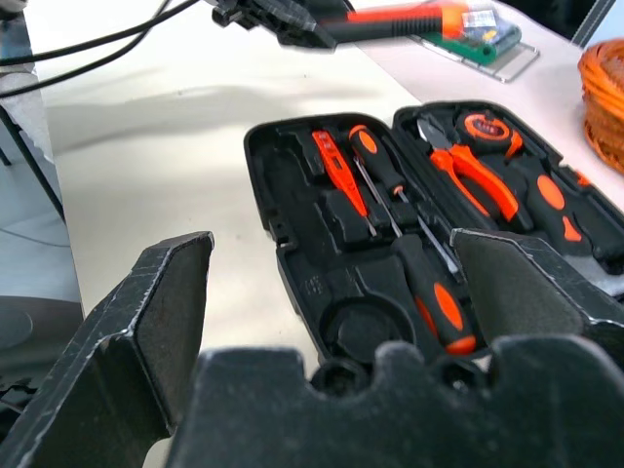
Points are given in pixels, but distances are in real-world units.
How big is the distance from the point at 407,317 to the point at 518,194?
161 millimetres

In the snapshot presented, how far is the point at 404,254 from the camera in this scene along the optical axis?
26.9cm

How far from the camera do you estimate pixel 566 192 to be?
0.326 meters

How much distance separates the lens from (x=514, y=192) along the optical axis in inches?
12.56

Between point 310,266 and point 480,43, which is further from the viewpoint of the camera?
point 480,43

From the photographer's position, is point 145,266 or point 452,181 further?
point 452,181

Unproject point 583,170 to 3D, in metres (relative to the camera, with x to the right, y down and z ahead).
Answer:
(0.277, -0.062, 0.387)

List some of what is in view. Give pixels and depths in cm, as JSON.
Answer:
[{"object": "orange-and-black handle", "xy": [415, 245], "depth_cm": 27.4}, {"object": "slim orange screwdriver", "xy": [340, 177], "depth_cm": 31.4}]

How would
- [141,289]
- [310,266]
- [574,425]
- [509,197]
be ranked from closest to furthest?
[574,425] < [141,289] < [310,266] < [509,197]

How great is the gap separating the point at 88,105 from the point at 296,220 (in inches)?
9.75

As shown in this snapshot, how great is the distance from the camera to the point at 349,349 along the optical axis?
0.740 feet

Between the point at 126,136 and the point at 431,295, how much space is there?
0.962ft

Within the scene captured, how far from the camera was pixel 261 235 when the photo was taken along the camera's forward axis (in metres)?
0.290

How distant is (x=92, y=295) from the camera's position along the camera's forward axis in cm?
24.2

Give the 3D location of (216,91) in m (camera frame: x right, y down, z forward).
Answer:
(-0.099, -0.150, 0.410)

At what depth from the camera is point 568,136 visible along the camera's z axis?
423mm

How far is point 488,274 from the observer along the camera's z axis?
0.276ft

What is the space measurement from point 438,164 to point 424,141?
0.033 m
